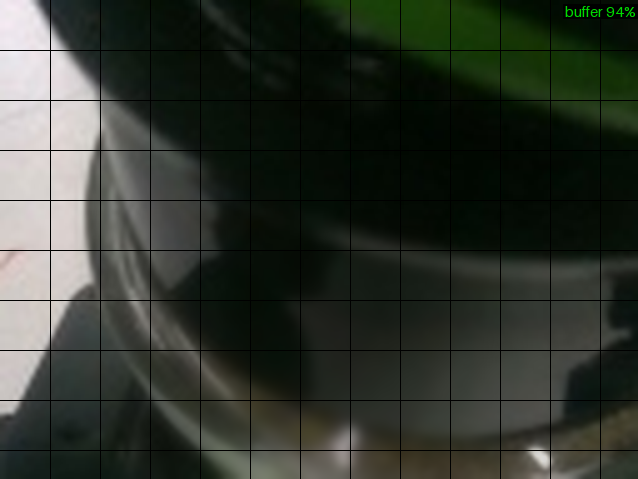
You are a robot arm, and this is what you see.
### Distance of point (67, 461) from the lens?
About 7.1 cm

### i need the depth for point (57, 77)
About 27.3 cm

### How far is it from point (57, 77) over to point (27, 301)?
About 6.4 cm

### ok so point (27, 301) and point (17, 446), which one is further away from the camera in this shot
Point (27, 301)

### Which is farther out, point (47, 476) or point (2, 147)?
Point (2, 147)

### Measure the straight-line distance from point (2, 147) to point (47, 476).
About 20.4 cm

